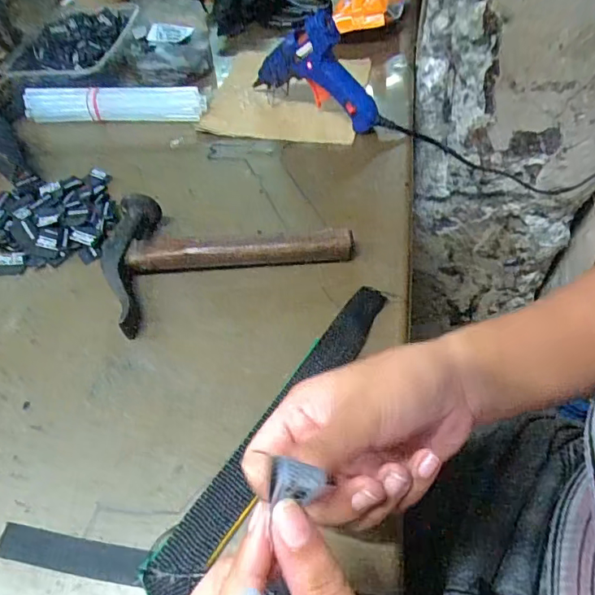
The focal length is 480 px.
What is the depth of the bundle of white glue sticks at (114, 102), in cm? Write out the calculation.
Endpoints: (23, 106), (207, 104)
Real size ≈ 19.2 cm
Apparent size = √((207 − 23)² + (106 − 104)²) = 184 px
Distance = focal length × real size / apparent size = 480 × 19.2 / 184 = 50.1 cm
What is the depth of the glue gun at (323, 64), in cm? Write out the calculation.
Endpoints: (263, 61), (379, 115)
Real size ≈ 12.0 cm
Apparent size = √((379 − 263)² + (115 − 61)²) = 128 px
Distance = focal length × real size / apparent size = 480 × 12.0 / 128 = 45.0 cm
